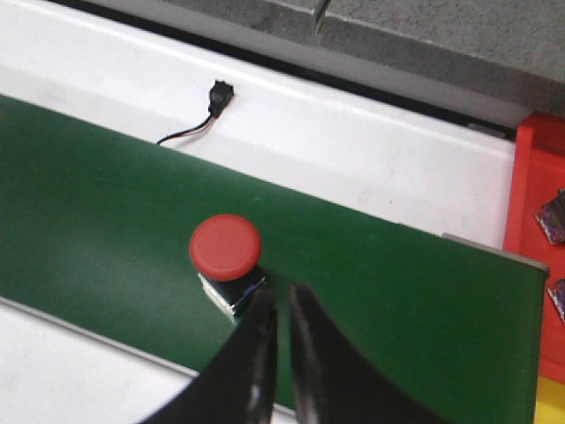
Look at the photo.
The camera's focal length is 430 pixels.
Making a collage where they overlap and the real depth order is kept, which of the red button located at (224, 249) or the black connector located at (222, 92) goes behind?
The black connector.

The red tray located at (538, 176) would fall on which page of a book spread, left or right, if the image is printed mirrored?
Left.

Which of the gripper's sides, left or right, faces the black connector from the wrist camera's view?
Left.

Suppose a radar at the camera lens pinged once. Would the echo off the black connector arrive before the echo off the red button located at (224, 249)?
No.

